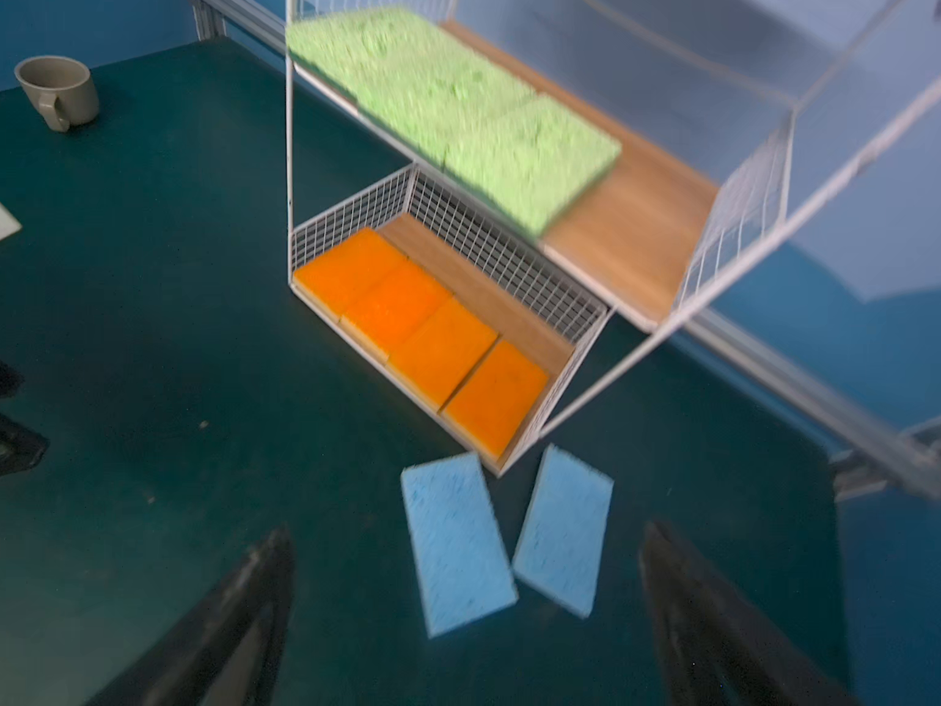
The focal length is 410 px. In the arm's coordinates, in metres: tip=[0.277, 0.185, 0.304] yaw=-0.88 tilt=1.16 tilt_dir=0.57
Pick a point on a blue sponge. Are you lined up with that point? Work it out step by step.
Blue sponge: at (462, 562)
Where the gripper would land if it went straight down: (352, 628)
Offset right in the picture ~ 0.084 m
Offset up in the picture ~ 0.043 m
Picture right, in the arm's axes = (cos(yaw), sin(yaw)) = (cos(-0.88), sin(-0.88)) = (0.637, -0.771)
Picture up, in the arm's axes = (-sin(yaw), cos(yaw)) = (0.771, 0.637)
Move = offset right * picture right + offset up * picture up = 0.084 * (0.637, -0.771) + 0.043 * (0.771, 0.637) = (0.087, -0.037) m
Target = tip + move = (0.277, 0.185) + (0.087, -0.037) = (0.364, 0.148) m
Length of the move = sqrt(0.087**2 + (-0.037)**2) = 0.095 m
Lined up (within 0.02 m)? 0.095 >= 0.02, so no
